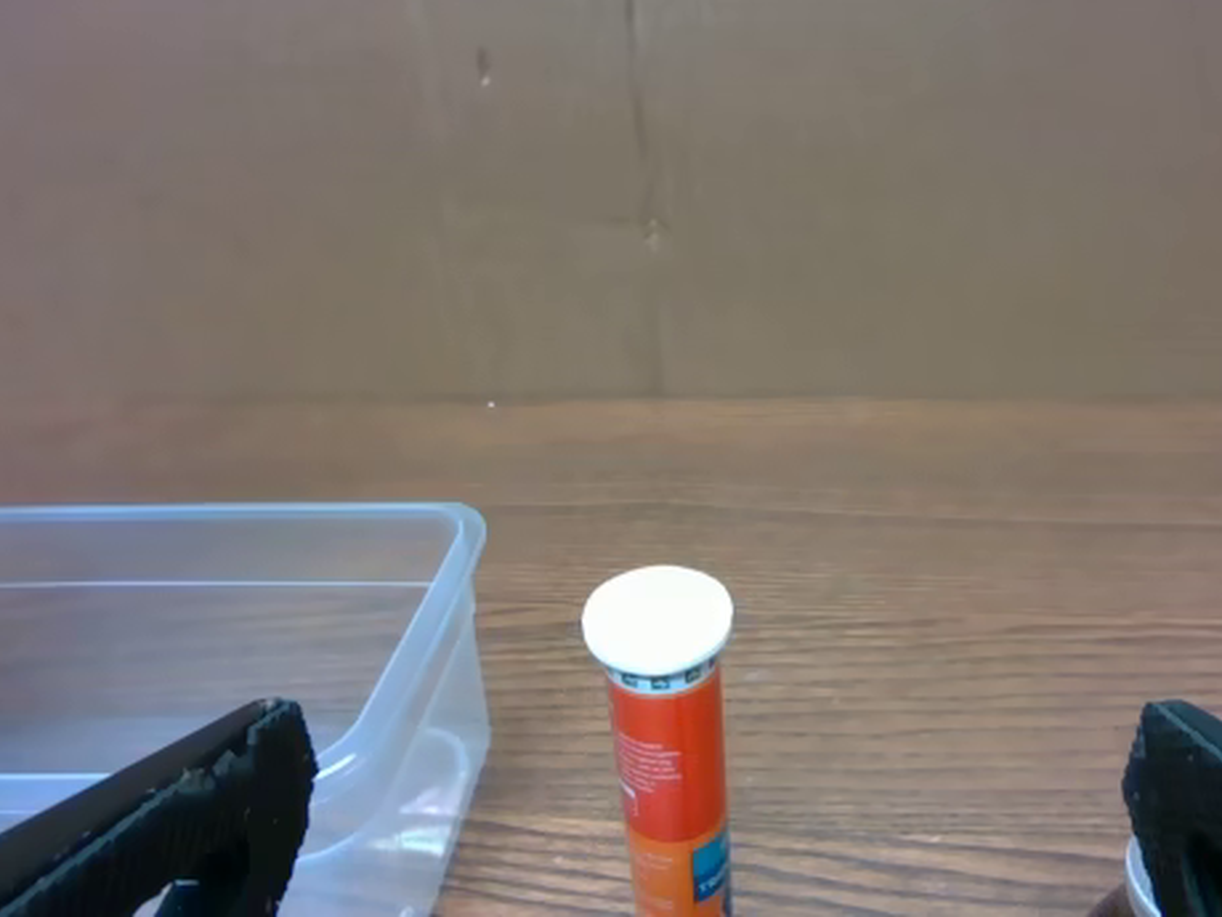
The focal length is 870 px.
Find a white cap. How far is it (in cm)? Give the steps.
Position in the image: (657, 612)
Opposite edges: (583, 621), (729, 621)
Size in the image = 729 − 583 = 146 px
True size ≈ 3.3 cm
Distance = focal length × true size ÷ size in the image = 870 × 3.3 ÷ 146 = 19.7 cm
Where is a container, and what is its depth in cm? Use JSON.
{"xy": [81, 625], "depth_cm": 36.3}
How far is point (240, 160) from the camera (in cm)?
59.4
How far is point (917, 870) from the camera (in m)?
0.286
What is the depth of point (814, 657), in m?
0.381
